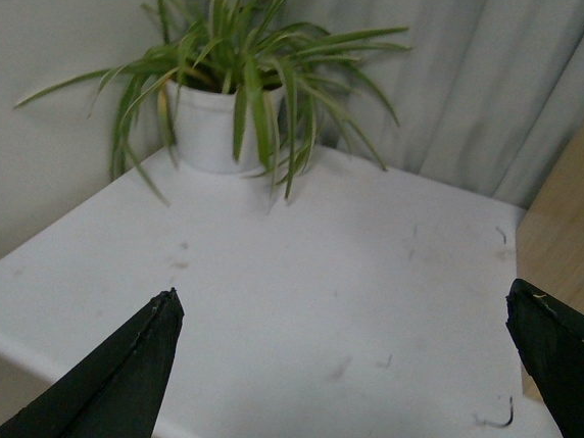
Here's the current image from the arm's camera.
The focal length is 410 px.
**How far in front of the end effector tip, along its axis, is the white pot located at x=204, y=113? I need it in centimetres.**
41.9 centimetres.

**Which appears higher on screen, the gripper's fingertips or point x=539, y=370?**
The gripper's fingertips.

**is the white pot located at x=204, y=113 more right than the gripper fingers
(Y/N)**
N.

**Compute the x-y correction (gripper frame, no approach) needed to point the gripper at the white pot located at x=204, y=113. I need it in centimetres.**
Left 12.3 centimetres, down 9.4 centimetres.

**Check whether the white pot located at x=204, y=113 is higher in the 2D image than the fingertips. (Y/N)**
Y.

